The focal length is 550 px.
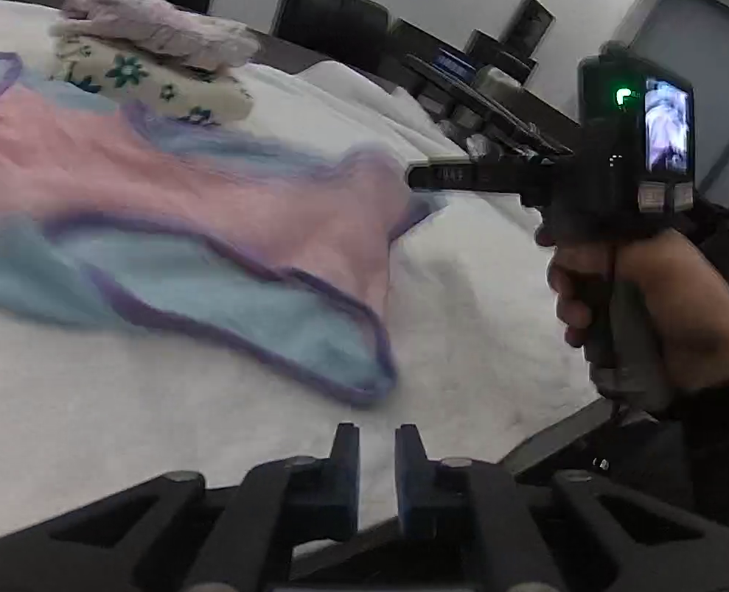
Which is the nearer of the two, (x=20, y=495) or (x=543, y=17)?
(x=20, y=495)

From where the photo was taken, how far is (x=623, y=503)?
0.082m

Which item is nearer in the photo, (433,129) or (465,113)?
(433,129)

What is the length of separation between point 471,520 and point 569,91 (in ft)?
16.033

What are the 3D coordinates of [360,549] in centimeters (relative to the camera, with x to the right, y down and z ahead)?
(-0.2, 10.4, 20.8)

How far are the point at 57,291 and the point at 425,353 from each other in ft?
0.754

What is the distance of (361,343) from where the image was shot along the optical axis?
326mm

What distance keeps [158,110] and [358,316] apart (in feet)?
0.836

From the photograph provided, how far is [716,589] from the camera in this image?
5.2cm

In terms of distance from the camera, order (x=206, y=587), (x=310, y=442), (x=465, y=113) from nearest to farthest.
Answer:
(x=206, y=587) → (x=310, y=442) → (x=465, y=113)

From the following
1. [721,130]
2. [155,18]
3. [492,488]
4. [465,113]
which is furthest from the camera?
[721,130]

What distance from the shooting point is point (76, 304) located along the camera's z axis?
0.749 ft

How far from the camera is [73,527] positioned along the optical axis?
0.236ft

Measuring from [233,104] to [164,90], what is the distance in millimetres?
72

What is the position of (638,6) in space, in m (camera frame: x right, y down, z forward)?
(2.295, -2.463, 3.737)

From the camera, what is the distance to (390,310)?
0.387m

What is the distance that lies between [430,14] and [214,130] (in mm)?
3420

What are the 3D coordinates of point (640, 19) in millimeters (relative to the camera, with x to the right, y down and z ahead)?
(2332, -2367, 3802)

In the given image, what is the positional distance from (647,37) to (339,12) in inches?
136.32

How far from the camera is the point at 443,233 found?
594 millimetres

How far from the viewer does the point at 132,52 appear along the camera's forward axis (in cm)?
39.4

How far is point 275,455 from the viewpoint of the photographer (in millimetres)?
228

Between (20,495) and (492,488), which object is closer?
(492,488)
